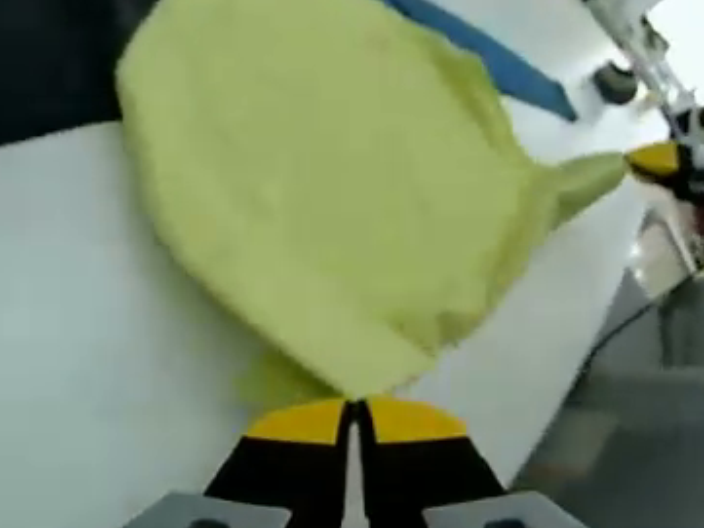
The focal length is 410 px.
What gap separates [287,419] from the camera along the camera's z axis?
0.349 ft

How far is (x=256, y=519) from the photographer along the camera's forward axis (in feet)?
0.205

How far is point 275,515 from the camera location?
64mm

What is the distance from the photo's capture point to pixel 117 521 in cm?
15.9
